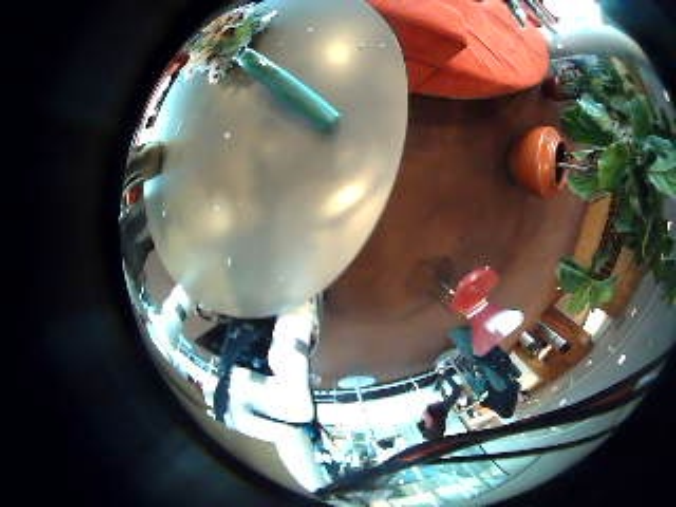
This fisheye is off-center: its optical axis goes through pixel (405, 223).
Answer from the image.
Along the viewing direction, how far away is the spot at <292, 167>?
0.22 m
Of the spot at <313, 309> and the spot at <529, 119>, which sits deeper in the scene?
the spot at <529, 119>
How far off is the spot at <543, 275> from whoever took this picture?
2.81 m
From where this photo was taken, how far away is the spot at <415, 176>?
1.11 m
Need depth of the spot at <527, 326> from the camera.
3.84 m
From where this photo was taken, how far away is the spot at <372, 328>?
1.45 m
